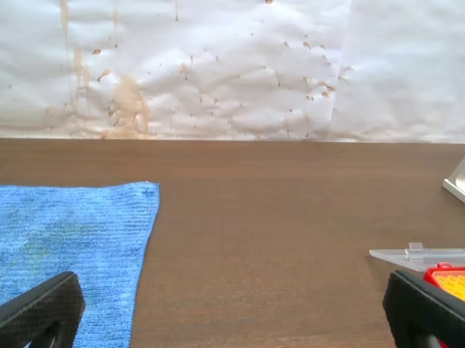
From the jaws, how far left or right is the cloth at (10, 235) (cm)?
25.2 centimetres to the left
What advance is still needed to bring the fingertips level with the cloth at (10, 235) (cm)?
19.2 centimetres
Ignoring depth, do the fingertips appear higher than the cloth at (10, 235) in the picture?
no
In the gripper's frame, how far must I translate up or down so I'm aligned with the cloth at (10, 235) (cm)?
14.0 centimetres down
